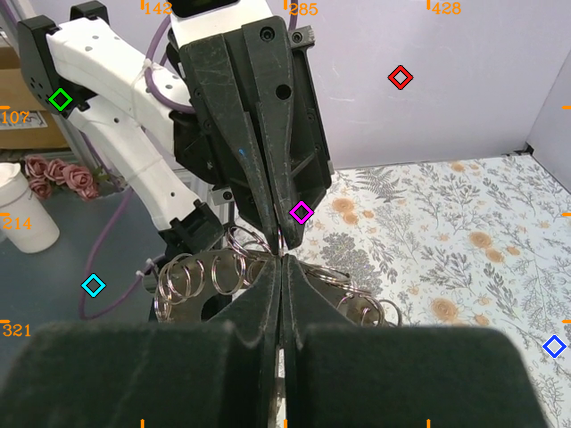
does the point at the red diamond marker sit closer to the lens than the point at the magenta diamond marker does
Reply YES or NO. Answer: NO
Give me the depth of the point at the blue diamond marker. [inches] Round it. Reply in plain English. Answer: It's about 20 inches away.
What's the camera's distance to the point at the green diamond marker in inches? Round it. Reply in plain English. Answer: I'd say 16 inches.
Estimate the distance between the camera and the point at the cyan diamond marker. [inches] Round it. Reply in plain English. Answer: About 24 inches.
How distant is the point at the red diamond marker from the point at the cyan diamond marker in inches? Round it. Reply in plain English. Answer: Straight line: 29 inches.
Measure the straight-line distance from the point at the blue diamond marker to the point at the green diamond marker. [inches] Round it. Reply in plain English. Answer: Looks like 29 inches.
